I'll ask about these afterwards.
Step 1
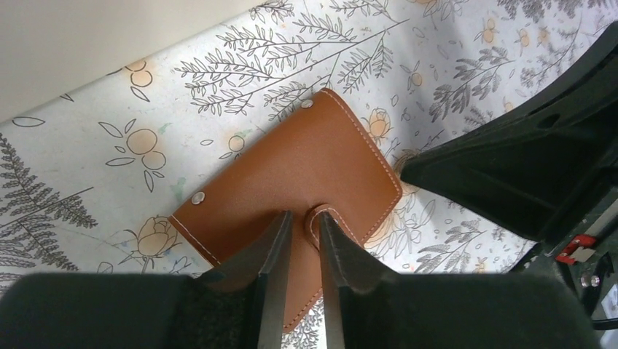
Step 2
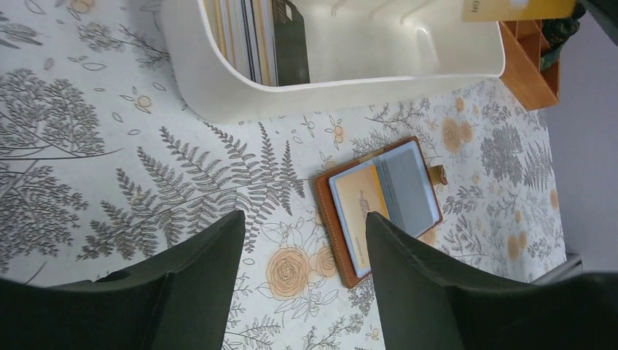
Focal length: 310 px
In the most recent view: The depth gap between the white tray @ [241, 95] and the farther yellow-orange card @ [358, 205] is 0.12 meters.
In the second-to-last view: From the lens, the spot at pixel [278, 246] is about 0.10 meters away.
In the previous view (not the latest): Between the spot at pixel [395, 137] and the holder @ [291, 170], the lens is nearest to the holder @ [291, 170].
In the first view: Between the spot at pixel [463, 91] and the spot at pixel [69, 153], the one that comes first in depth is the spot at pixel [69, 153].
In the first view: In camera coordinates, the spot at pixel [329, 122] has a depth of 0.17 meters.
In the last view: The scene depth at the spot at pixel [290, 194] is 0.25 meters.
